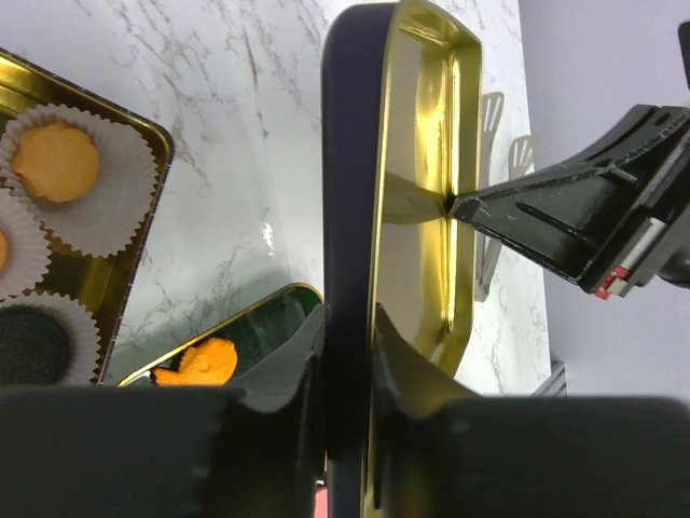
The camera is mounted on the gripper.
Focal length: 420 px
**Question:** How do the spot at pixel (197,21) and the orange cookie at (54,160) compare, which is closer to the camera?
1. the orange cookie at (54,160)
2. the spot at pixel (197,21)
**Answer:** 1. the orange cookie at (54,160)

**Question:** How far does the spot at pixel (397,311) lie from the point of view of this shot?
1. 19.9 cm
2. 42.3 cm
**Answer:** 1. 19.9 cm

**Question:** Which lies at a shorter distance from the camera: the spot at pixel (568,328) or the spot at pixel (530,198)?
1. the spot at pixel (530,198)
2. the spot at pixel (568,328)
**Answer:** 1. the spot at pixel (530,198)

